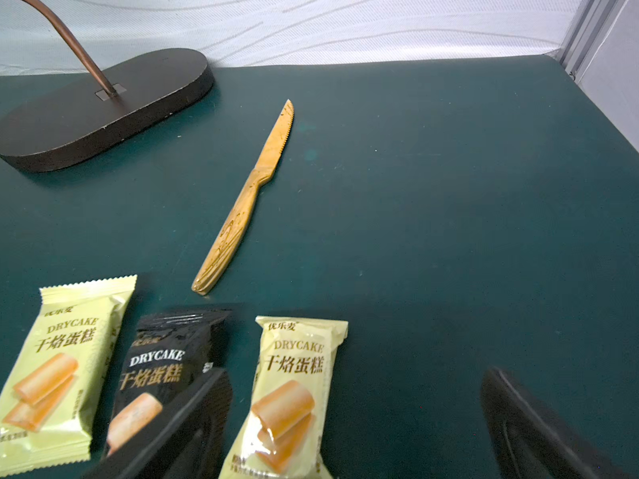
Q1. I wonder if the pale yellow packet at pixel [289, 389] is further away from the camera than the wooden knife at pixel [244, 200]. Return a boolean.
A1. false

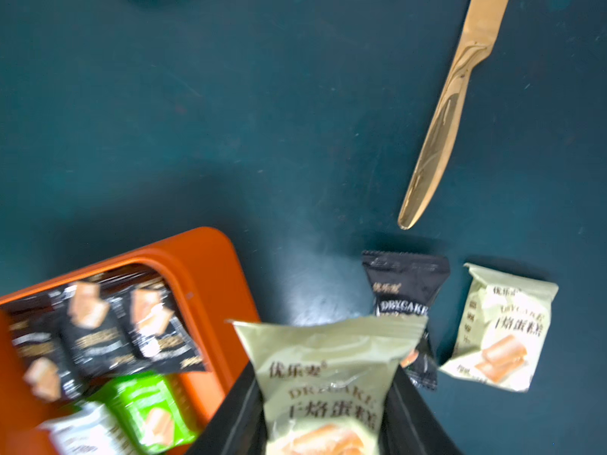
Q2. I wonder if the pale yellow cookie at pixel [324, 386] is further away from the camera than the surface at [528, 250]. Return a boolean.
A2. false

